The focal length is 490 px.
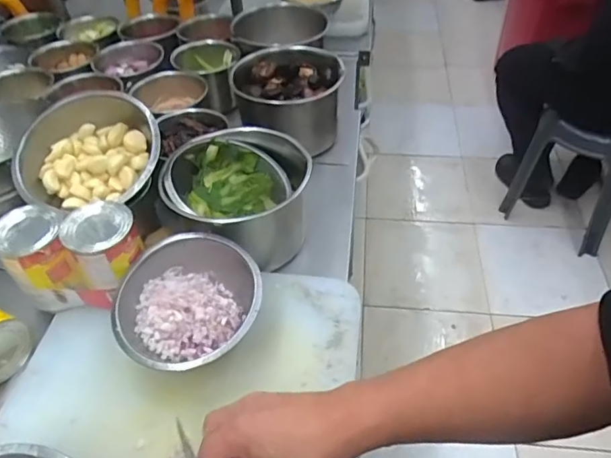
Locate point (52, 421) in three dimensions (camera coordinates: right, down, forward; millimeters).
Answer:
(-246, 187, 478)

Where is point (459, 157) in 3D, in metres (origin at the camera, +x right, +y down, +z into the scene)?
(0.673, -0.310, 2.144)

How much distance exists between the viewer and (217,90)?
2.759 ft

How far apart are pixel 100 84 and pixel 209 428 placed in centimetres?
61.1

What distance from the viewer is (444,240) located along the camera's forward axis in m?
1.822

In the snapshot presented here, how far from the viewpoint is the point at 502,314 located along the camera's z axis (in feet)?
5.183

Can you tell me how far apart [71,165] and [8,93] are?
0.341 metres

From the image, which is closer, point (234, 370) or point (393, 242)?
point (234, 370)

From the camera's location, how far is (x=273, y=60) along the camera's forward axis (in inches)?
31.37

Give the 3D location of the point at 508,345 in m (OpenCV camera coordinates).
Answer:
(0.146, 0.083, 0.353)

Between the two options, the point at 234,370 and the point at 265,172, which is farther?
the point at 265,172

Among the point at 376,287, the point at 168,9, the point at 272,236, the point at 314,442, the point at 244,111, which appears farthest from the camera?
the point at 376,287

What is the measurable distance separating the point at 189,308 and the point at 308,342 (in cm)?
12.8

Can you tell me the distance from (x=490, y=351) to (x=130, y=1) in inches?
37.52

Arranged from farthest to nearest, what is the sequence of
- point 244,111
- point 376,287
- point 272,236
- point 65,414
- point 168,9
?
point 376,287, point 168,9, point 244,111, point 272,236, point 65,414

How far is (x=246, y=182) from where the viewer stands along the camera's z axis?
24.68 inches

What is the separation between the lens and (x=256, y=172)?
2.136ft

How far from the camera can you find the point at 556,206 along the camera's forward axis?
1.900 m

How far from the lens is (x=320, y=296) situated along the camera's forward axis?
0.553 meters

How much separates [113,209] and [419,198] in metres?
1.606

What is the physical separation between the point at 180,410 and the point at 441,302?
4.276ft

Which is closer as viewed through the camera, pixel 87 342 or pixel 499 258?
pixel 87 342

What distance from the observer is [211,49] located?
0.883 meters
